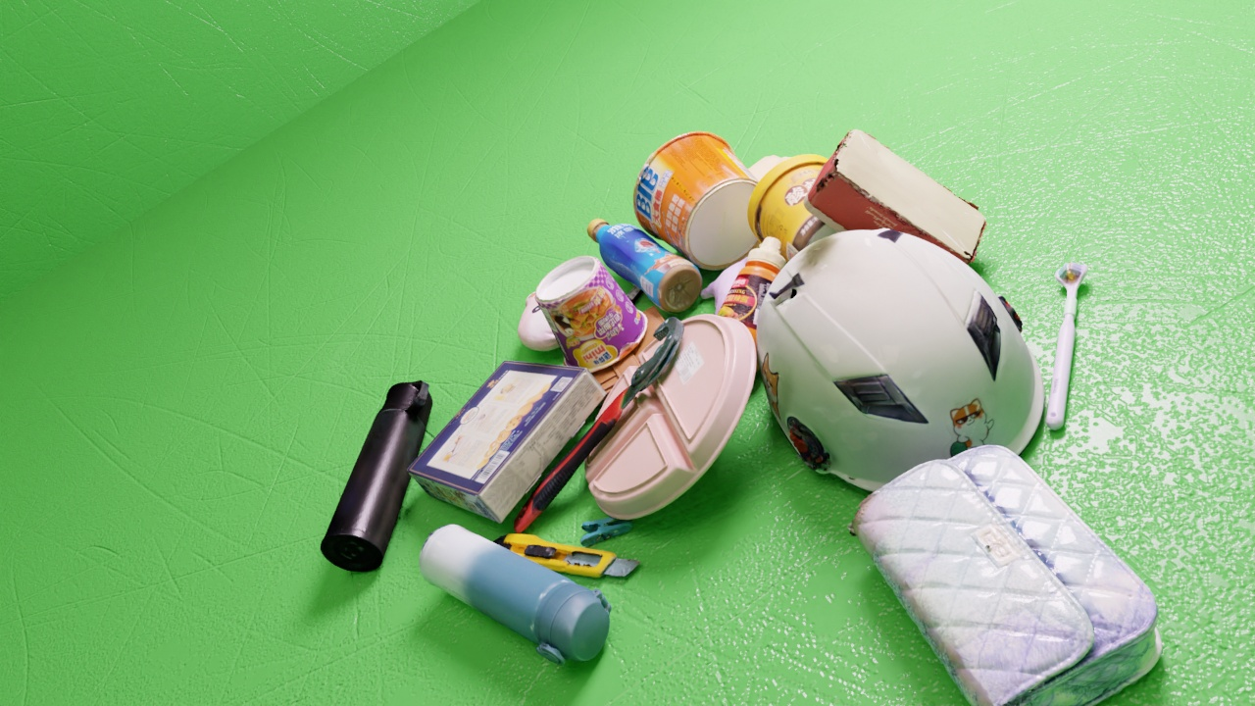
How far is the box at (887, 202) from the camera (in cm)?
89.3
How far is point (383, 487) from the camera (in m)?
1.014
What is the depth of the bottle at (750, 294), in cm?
94.7
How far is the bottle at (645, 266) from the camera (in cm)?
112.9
